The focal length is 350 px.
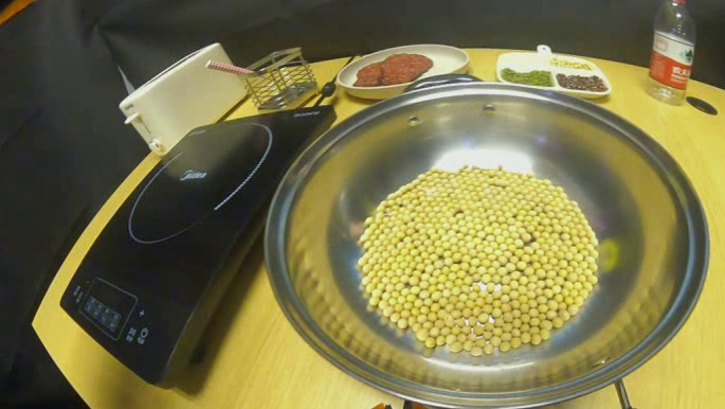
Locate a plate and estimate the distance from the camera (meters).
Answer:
[449,59], 0.523 meters

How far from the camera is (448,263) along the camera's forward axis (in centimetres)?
22.2

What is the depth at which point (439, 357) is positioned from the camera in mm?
175

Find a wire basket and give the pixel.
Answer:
[284, 76]

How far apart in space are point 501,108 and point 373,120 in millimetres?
110

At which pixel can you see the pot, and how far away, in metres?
(484, 238), 0.228 metres

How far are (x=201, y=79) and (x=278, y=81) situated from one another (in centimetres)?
16.3

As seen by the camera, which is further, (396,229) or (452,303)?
(396,229)

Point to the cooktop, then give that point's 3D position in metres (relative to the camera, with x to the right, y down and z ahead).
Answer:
[187,228], at (-0.163, 0.018, 0.289)

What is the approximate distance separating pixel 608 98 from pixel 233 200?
0.486 meters

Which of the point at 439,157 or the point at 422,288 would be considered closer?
the point at 422,288

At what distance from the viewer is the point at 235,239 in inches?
10.23

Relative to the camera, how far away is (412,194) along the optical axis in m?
0.280

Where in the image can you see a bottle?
(671, 50)

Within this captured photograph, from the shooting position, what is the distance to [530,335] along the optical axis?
169mm

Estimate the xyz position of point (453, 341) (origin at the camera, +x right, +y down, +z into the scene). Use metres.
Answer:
(0.054, 0.091, 0.181)

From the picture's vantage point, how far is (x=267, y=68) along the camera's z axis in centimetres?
46.5

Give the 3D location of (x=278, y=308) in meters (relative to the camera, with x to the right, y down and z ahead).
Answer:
(-0.068, 0.091, 0.253)

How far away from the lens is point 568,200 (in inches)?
9.22

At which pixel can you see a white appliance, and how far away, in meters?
[179, 96], 0.505 meters

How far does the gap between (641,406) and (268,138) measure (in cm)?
43.4

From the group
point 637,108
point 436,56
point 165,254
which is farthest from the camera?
point 436,56

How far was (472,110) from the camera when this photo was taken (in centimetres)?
27.8
